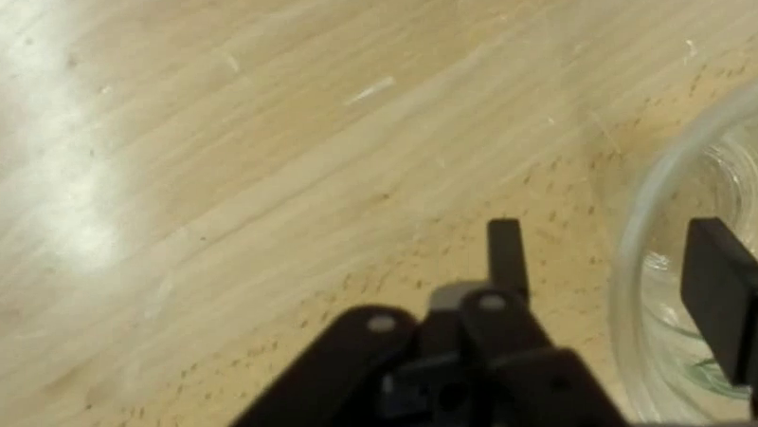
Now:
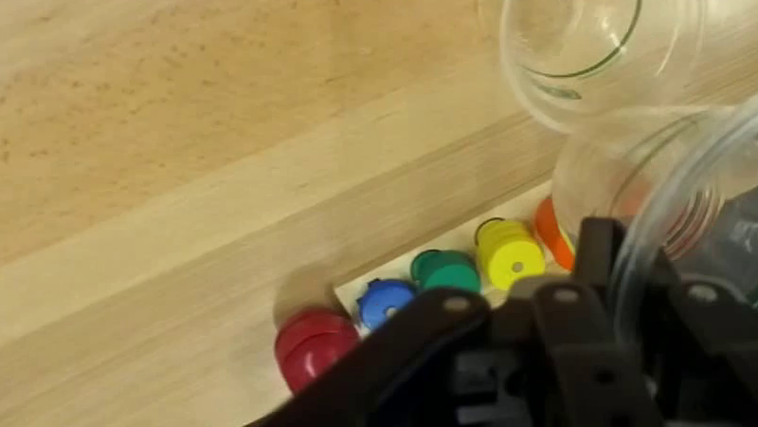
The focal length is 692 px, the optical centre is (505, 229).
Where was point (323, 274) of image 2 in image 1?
out of view
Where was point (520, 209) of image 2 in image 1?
out of view
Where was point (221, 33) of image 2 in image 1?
[617, 186]
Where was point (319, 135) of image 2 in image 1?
hidden
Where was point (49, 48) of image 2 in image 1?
[388, 237]
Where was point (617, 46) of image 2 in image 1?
out of view
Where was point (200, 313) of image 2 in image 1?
out of view
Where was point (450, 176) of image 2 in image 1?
out of view
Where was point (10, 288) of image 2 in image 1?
out of view
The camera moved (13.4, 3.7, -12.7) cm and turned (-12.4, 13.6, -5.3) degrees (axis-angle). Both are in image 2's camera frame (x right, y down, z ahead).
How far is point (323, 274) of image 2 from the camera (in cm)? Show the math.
Match in image 1: out of view, so can't triangulate
Estimated depth: about 43.5 cm
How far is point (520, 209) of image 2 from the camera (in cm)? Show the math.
Match in image 1: out of view, so can't triangulate
Estimated depth: about 44.2 cm
